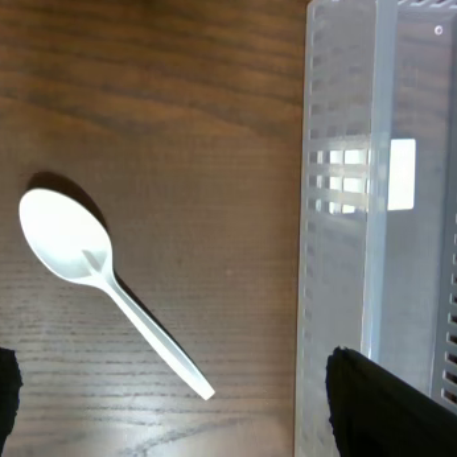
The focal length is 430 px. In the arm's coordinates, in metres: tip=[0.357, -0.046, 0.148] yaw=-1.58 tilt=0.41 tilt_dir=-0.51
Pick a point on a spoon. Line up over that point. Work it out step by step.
Spoon: at (66, 237)
Spot straight below the gripper: (112, 252)
Offset right in the image ≈ -0.025 m
Offset up in the image ≈ 0.009 m
Image right, in the arm's axes = (cos(yaw), sin(yaw)) = (cos(-1.58), sin(-1.58)) = (-0.009, -1.000)
Image up, in the arm's axes = (-sin(yaw), cos(yaw)) = (1.000, -0.009)
Move = offset right * image right + offset up * image up = -0.025 * (-0.009, -1.000) + 0.009 * (1.000, -0.009) = (0.009, 0.025) m
Goal = tip + move = (0.357, -0.046) + (0.009, 0.025) = (0.366, -0.021) m
Distance to move = sqrt(0.009^2 + 0.025^2) = 0.027 m
Lined up before moving (within 0.02 m)? 0.027 >= 0.02, so no
